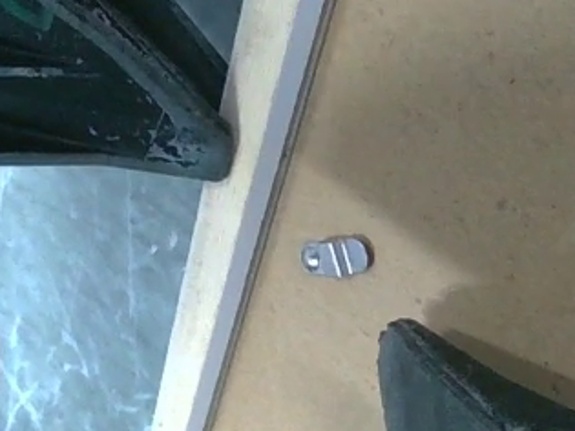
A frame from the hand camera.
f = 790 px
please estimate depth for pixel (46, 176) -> Close to 12.0 in.
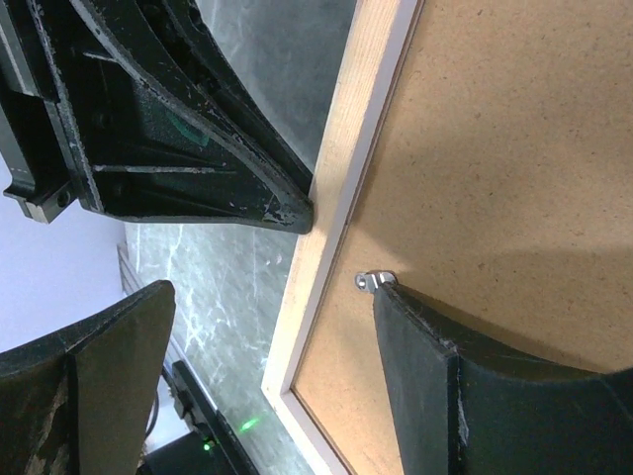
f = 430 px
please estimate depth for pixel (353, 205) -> Close to 6.1 in.
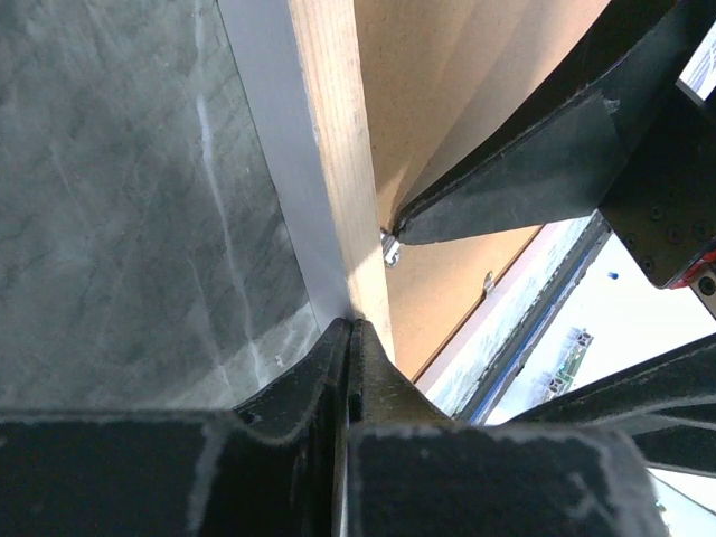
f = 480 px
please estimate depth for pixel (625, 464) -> Close to 1.2 in.
